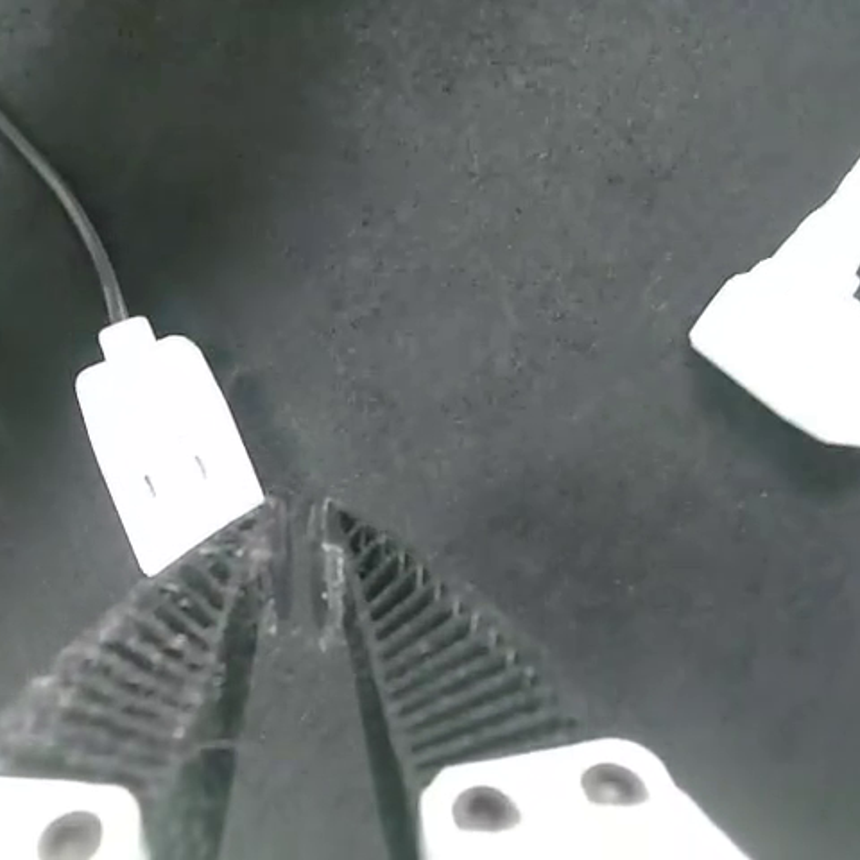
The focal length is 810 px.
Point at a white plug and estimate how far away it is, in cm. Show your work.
Location: (176, 470)
Opposite edges: (99, 463), (229, 410)
Span in the image = sqrt((229 - 99)**2 + (463 - 410)**2) = 140 px
True span ~ 3.1 cm
Depth = focal length * true span / span in the image = 810 * 3.1 / 140 = 17.9 cm
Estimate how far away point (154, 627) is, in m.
0.099
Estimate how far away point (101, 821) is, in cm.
7.2
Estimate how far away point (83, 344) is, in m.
0.198
